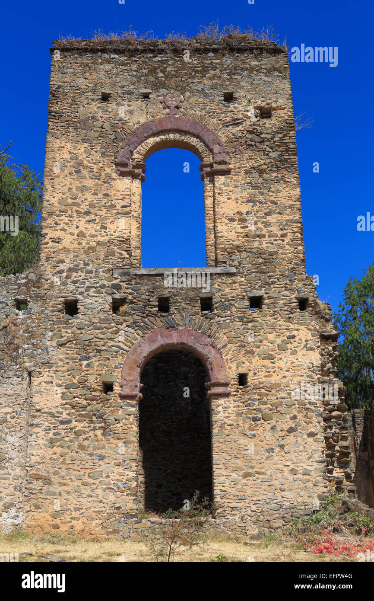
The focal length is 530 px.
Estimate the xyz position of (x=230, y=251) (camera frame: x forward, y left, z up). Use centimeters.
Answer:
(1127, -93, 104)

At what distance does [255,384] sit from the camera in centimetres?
1036

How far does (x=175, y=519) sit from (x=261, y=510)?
1.59m

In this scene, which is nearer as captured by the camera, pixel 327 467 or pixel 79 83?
pixel 327 467

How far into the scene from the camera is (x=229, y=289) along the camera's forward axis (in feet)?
36.1

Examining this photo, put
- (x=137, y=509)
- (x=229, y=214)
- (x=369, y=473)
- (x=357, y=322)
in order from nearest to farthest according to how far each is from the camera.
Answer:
1. (x=137, y=509)
2. (x=229, y=214)
3. (x=369, y=473)
4. (x=357, y=322)

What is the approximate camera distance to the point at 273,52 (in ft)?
41.7

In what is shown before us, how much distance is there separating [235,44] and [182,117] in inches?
95.5

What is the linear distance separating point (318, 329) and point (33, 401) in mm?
5866

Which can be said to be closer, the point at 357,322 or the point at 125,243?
the point at 125,243

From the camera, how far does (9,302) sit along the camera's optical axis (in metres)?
10.9

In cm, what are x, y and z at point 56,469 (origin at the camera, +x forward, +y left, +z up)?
(981, 243, -314)

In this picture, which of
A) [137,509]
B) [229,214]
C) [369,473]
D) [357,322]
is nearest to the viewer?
[137,509]

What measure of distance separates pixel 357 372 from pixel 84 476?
1646cm

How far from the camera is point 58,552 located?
7.98 metres

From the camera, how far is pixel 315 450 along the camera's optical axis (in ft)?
32.9

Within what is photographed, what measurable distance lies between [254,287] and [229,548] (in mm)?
5006

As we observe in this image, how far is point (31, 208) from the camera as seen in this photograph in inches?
851

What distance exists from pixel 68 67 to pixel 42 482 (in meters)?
9.31

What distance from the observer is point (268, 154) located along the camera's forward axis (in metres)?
12.0

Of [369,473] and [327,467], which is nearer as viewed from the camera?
[327,467]

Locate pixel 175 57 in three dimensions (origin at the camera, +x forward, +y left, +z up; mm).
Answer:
(12656, 265, 5842)

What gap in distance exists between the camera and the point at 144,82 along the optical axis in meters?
12.4
